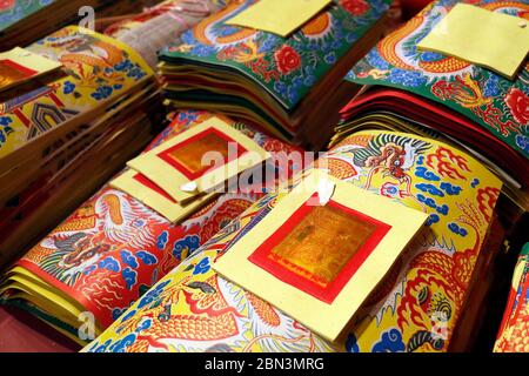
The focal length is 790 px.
The printed offering paper located at <322, 253> is at a depth of 54 cm.
Measured in 3D, the distance from the printed offering paper located at <322, 253> to the colorful printed paper located at <395, 300> is 6 cm.
In camera coordinates, pixel <460, 13> has a depth of 71 cm.
The distance from the camera to the colorful printed paper located at <395, 300> comes out to 52 cm.
Measured point to point, pixel <261, 80> and pixel <524, 233> are 26 cm apart.
In camera coordinates, pixel <524, 233> has a depth of 66 cm.
Relative to the camera, pixel <261, 80> sits at a depth of 71 cm.
Along the camera's viewing axis, pixel <479, 55> is 65 cm out.
